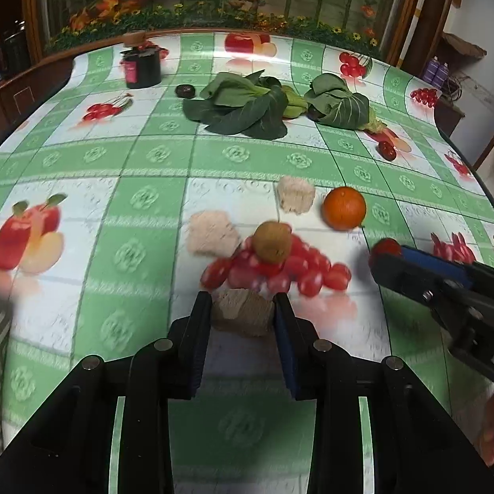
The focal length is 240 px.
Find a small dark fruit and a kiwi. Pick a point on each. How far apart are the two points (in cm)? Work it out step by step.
Small dark fruit: at (183, 91), depth ≈ 25.9 cm
Kiwi: at (271, 238), depth ≈ 13.8 cm
Gap in the image plane ≈ 20.7 cm
Depth gap = 25.9 − 13.8 = 12.1 cm
Total distance = √(gap in the image plane² + depth gap²) = √(20.7² + 12.1²) = 24.0 cm
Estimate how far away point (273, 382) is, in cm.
11.4
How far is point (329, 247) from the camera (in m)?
0.16
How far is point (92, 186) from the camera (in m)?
0.17
